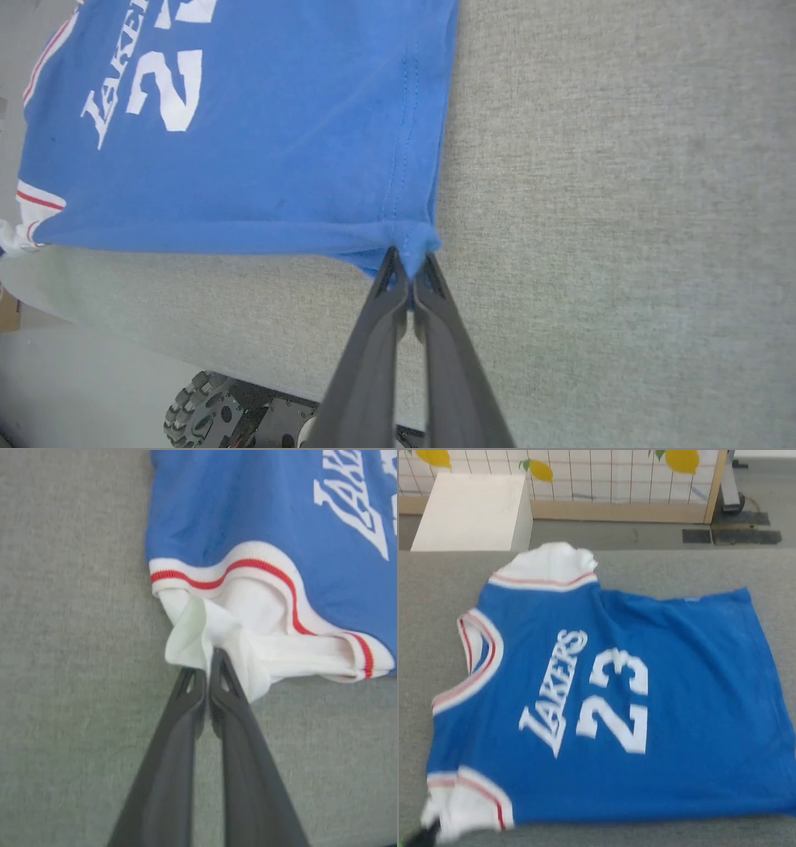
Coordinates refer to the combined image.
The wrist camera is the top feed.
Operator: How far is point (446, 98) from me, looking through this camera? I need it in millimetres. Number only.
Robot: 135
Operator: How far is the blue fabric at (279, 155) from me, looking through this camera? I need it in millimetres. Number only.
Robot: 166
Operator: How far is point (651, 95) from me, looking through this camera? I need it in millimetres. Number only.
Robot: 112
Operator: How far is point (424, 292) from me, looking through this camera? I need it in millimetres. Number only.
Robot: 85
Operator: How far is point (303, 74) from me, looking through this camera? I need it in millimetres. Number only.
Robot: 162
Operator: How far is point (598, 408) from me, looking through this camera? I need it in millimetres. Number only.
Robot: 124
